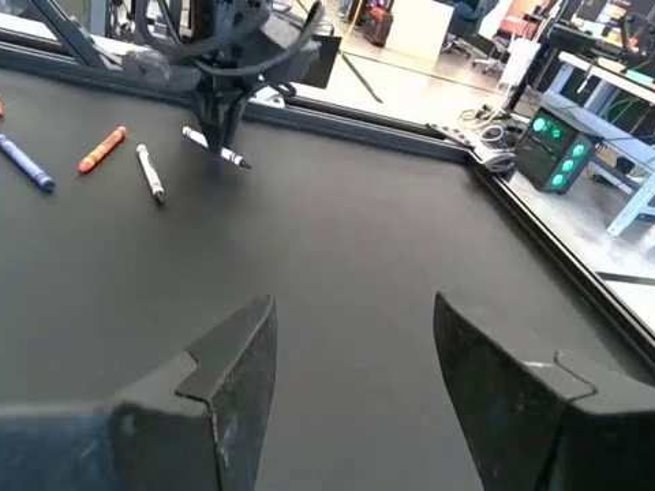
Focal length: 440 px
Camera-to-surface at (493, 265) range, in cm? Digits only. -> 44.2
How far apart are the surface at (493, 265) and the surface at (588, 192) in real space, point to point, in cm? Digits only. -> 339.0
Next, the distance between the surface at (532, 195) and the surface at (66, 195). In cm, please. Digits only. -> 307.6
what is distance of the surface at (340, 220) to the camera
In cm, please. Digits only. -> 42.2
